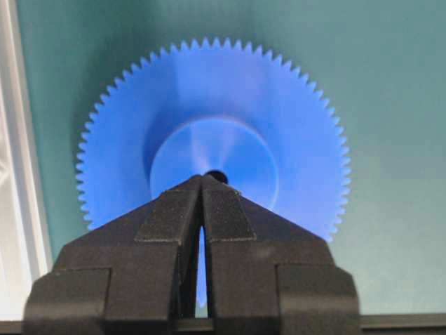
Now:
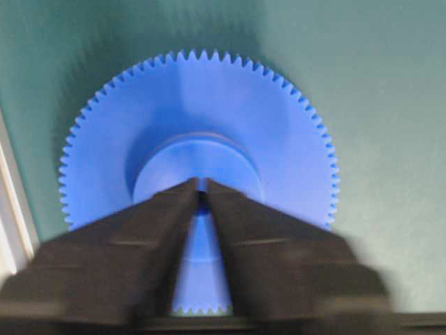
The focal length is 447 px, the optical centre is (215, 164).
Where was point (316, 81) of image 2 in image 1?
[321, 70]
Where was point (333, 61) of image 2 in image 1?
[337, 52]
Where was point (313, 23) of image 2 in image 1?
[319, 15]
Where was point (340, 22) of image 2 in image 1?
[344, 15]
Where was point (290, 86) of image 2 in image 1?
[297, 71]
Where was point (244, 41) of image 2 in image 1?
[255, 29]
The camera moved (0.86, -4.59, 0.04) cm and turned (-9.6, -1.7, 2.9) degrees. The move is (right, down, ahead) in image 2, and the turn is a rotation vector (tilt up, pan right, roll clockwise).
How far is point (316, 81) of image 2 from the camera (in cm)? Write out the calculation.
Match in image 1: (321, 70)
Lens distortion: small
Corrected for the turn = (321, 70) rotated by (9.6, 1.7, -2.9) degrees = (334, -19)
Shift in y = -19 - 81 = -100 px
Pixels from centre = -19 - 164 = -183 px
Depth = (focal length * move down - pixels from centre * move ahead) / shift = (447 * (-4.59) - (-183) * 0.04) / (-100) = (-2051.73 - (-7.32)) / (-100) = -2044.41 / (-100) = 20.4 cm
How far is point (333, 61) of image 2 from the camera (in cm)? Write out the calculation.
Match in image 1: (337, 52)
Lens distortion: small
Corrected for the turn = (337, 52) rotated by (9.6, 1.7, -2.9) degrees = (351, -40)
Shift in y = -40 - 61 = -101 px
Pixels from centre = -40 - 164 = -204 px
Depth = (focal length * move down - pixels from centre * move ahead) / shift = (447 * (-4.59) - (-204) * 0.04) / (-101) = (-2051.73 - (-8.16)) / (-101) = -2043.57 / (-101) = 20.2 cm
